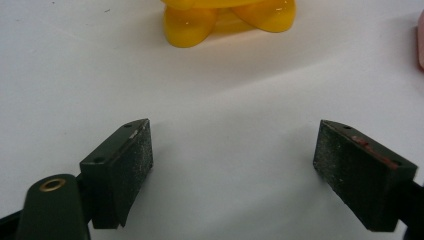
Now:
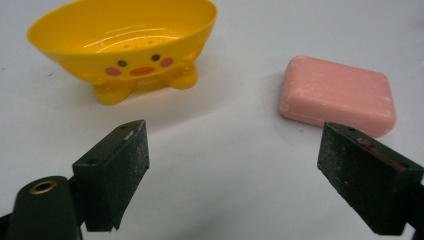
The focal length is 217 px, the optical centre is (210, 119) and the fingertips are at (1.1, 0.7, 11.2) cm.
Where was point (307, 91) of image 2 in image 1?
out of view
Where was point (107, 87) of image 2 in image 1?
[185, 22]
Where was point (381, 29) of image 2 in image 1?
out of view
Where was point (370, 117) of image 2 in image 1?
out of view
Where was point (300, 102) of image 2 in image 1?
out of view
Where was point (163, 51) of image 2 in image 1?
out of view
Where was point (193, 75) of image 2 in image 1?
[290, 14]
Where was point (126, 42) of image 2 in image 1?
out of view
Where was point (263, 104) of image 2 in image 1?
[389, 55]
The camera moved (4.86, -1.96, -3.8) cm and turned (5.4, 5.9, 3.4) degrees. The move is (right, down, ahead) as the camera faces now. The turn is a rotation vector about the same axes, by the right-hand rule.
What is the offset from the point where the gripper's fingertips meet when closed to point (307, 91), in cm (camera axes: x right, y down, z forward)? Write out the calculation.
Match in image 1: out of view, so can't triangulate
Depth by eye ≈ 15.3 cm
Right of the camera = (x - centre x) · depth / focal length = (307 - 210) · 15.3 / 217 = 6.8 cm
Down from the camera = (y - centre y) · depth / focal length = (91 - 119) · 15.3 / 217 = -2.0 cm
Offset = (right, down, depth) - fingertips = (6.8, -2.0, 15.3) - (1.1, 0.7, 11.2) = (5.7, -2.7, 4.1) cm
Between the fingers? no
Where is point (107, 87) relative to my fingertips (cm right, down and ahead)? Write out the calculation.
Match in image 1: (185, 22)
Lens distortion: small
Without the rotation = (185, 22) rotated by (-5.4, -5.9, -3.4) degrees = (158, 46)
Shift in x = 158 - 107 = 51 px
Pixels from centre = 158 - 210 = -52 px
Depth = (focal length · move right - pixels from centre · move ahead) / shift = (217 · 4.86 - (-52) · (-3.8)) / 51 = (1054.62 - 197.6) / 51 = 857.02 / 51 = 16.8 cm
Right of the camera = (x - centre x) · depth / focal length = (107 - 210) · 16.8 / 217 = -8.0 cm
Down from the camera = (y - centre y) · depth / focal length = (87 - 119) · 16.8 / 217 = -2.5 cm
Offset = (right, down, depth) - fingertips = (-8.0, -2.5, 16.8) - (1.1, 0.7, 11.2) = (-9.1, -3.2, 5.6) cm
Between the fingers? no
